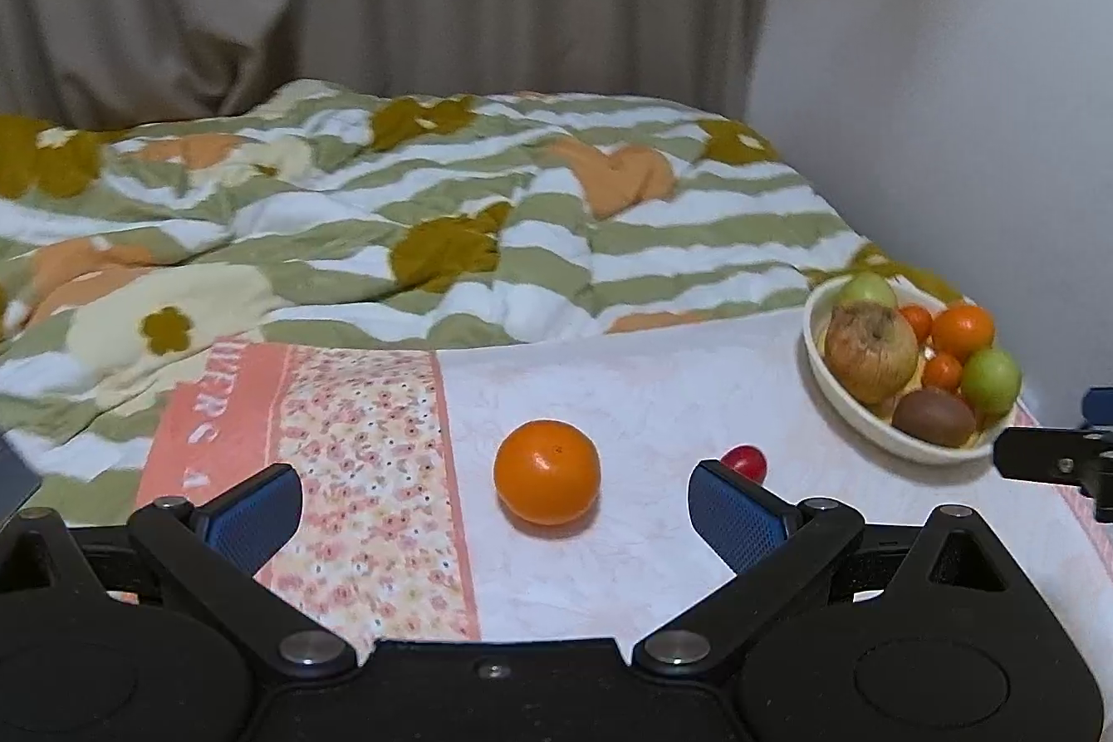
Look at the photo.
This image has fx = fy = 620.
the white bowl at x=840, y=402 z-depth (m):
0.376
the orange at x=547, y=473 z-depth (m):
0.317
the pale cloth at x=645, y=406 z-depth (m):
0.406
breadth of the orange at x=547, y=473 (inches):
2.3
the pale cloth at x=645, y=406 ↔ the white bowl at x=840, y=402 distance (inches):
5.4
